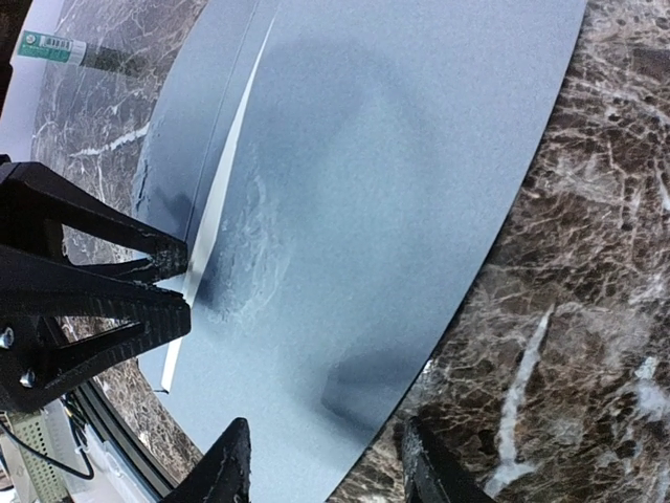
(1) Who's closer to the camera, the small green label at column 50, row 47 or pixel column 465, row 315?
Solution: Pixel column 465, row 315.
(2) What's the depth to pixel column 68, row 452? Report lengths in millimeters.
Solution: 403 mm.
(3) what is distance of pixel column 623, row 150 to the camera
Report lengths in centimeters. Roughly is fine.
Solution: 6 cm.
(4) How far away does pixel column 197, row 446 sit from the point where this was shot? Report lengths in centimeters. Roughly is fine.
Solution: 16 cm.
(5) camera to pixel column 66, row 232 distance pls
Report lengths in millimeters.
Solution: 265 mm.
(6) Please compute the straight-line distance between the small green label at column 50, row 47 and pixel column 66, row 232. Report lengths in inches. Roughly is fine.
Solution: 7 in.
